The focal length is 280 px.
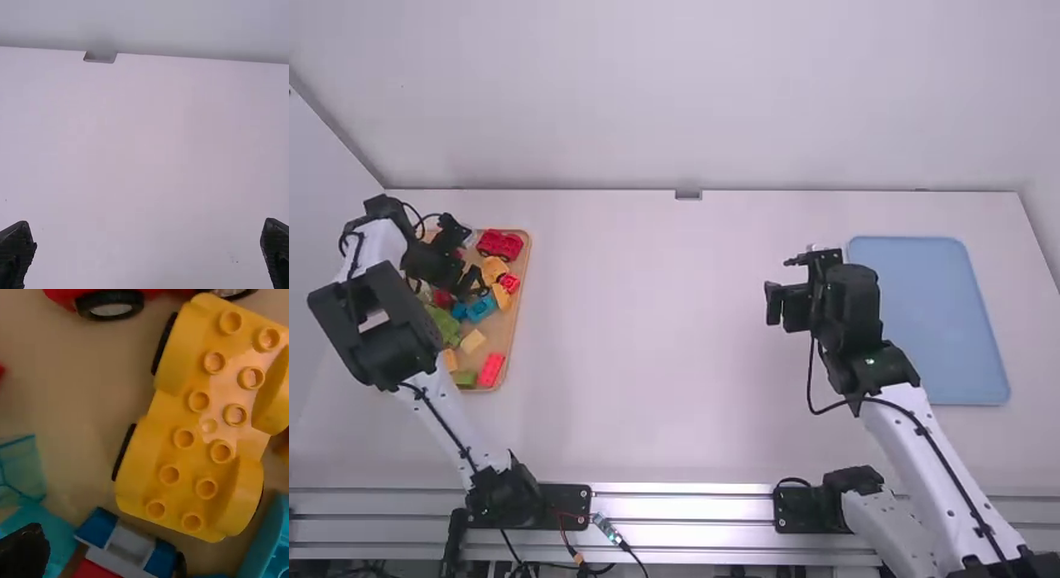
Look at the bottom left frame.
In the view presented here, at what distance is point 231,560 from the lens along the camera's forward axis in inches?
5.60

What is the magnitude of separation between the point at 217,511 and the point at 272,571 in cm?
4.3

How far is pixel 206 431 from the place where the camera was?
4.42 inches

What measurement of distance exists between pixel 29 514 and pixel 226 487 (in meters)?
0.091

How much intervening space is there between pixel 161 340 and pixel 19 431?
8.3 centimetres

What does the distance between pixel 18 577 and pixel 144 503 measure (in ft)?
0.164

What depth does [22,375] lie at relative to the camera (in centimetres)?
13.9

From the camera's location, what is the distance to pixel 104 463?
142mm

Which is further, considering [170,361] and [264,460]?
[264,460]

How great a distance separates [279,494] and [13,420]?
0.133 m

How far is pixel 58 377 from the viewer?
0.451 ft

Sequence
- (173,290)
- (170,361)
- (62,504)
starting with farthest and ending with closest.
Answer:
(62,504), (173,290), (170,361)

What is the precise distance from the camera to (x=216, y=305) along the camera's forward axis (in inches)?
4.15

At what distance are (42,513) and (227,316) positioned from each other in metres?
0.121

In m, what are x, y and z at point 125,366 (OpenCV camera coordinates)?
(-0.008, -0.031, 0.133)

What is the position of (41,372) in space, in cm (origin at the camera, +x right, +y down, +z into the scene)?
(-4.7, -2.8, 13.8)

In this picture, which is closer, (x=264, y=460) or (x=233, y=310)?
(x=233, y=310)

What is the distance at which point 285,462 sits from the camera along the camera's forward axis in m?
0.119

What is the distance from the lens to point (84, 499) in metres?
0.146

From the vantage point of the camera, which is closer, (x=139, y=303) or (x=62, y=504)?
(x=139, y=303)

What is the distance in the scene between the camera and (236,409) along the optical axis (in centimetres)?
11.0

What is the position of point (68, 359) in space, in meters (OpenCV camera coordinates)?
(-0.034, -0.034, 0.136)

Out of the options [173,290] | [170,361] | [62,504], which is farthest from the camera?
[62,504]
